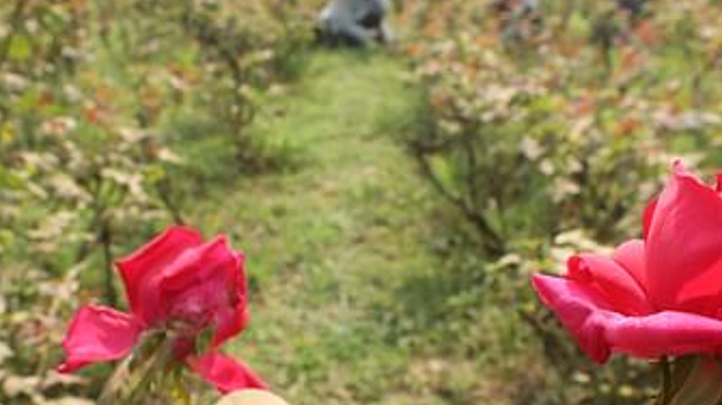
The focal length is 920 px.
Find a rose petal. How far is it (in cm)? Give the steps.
Pixel: (626, 328)
Endpoints: (537, 294), (720, 345)
Size in the image = sqrt((720 - 537)^2 + (345 - 294)^2) = 190 px
True size ≈ 4.1 cm
Depth = focal length * true size / size in the image = 920 * 4.1 / 190 = 19.9 cm
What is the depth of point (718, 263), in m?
0.208
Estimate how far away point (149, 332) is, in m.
0.301
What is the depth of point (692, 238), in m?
0.210
